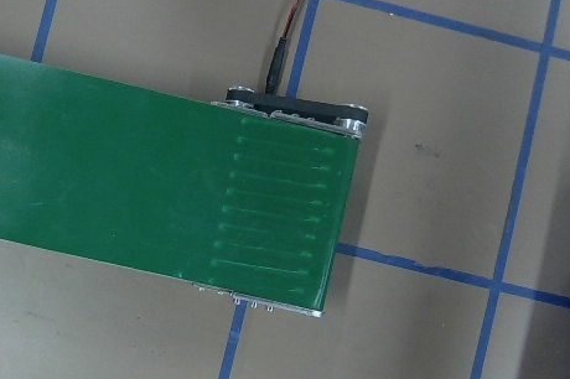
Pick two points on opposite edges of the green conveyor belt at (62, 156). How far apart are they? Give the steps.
Physical size ≈ 14.5 cm
Endpoints: (41, 247), (81, 75)
Size in pixels = √((81 − 41)² + (247 − 75)²) = 177 px
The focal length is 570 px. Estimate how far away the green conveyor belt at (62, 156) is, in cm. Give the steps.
Distance = focal length × physical size / size in pixels = 570 × 14.5 / 177 = 46.7 cm
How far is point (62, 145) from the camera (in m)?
0.47
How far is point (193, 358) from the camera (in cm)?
54.2
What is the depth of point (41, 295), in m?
0.54
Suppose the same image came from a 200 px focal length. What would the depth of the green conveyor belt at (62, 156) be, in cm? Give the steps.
Distance = focal length × physical size / size in pixels = 200 × 14.5 / 177 = 16.4 cm
